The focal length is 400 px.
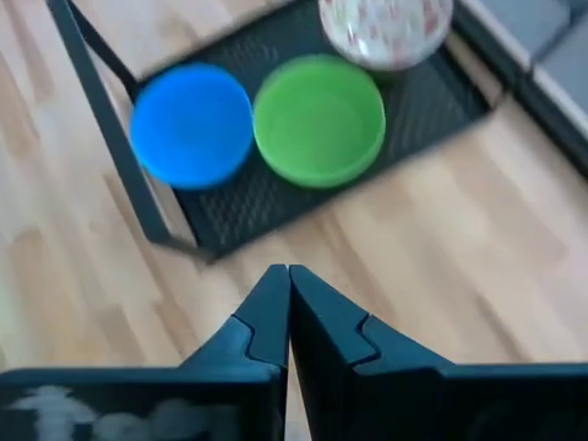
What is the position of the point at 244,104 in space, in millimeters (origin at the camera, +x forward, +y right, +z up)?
(382, -48, 112)

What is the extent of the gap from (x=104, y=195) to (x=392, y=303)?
0.318 metres

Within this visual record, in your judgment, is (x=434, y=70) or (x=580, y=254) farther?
(x=434, y=70)

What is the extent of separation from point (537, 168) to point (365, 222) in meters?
0.170

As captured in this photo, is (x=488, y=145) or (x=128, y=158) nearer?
(x=128, y=158)

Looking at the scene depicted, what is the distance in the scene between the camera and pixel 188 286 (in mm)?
394

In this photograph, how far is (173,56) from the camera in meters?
0.453

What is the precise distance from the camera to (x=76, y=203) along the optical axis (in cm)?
42.0

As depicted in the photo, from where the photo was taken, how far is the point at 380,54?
1.358ft

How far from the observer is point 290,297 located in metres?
0.088

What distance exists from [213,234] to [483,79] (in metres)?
0.315

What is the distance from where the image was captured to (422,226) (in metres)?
0.395

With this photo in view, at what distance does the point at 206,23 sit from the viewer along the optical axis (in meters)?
0.459

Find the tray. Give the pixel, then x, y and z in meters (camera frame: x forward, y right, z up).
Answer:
[237, 208], at (0.407, -0.059, 0.012)

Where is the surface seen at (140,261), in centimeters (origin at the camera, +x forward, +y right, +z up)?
(40.2, -16.0, -4.3)

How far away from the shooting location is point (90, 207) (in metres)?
0.418

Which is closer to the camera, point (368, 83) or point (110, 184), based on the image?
point (368, 83)

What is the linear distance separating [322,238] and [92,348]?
25.6cm
